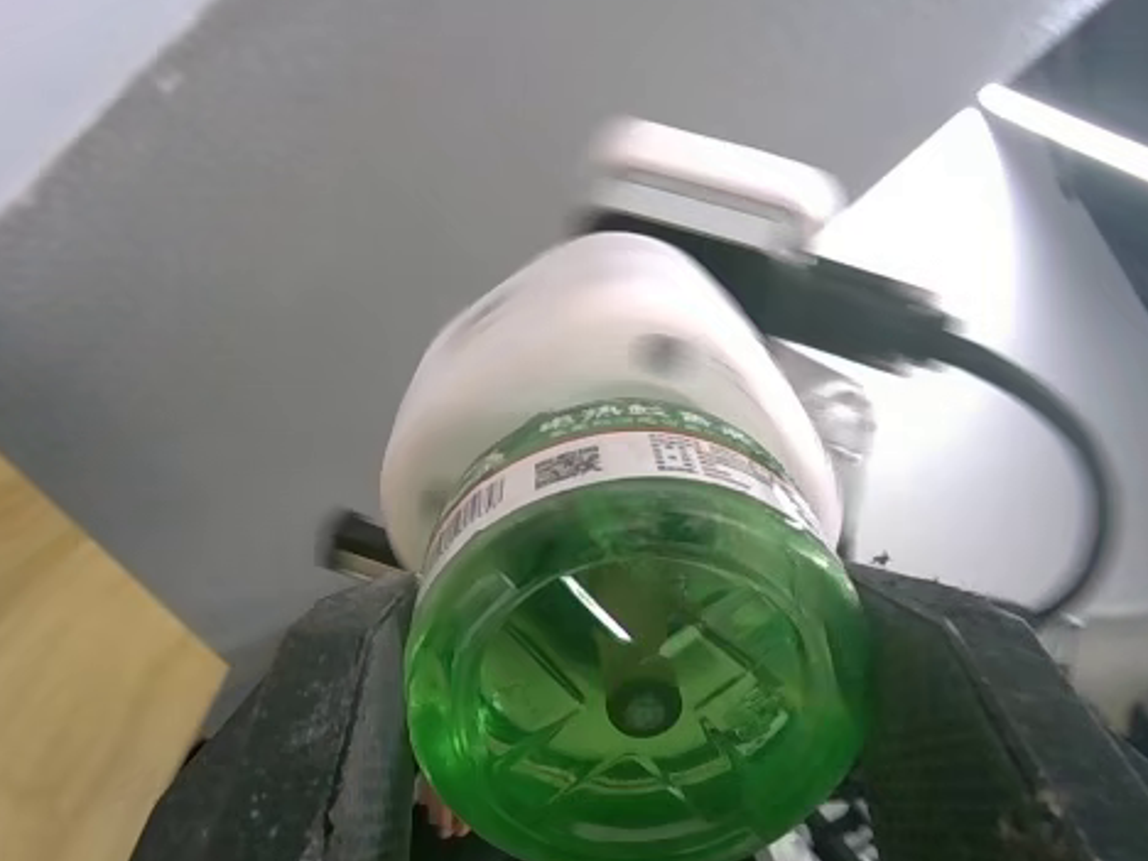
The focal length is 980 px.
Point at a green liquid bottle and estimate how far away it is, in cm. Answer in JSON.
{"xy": [639, 653], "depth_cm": 8.8}
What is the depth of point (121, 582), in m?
0.53
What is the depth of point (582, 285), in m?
0.12
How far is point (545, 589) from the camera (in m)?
0.09
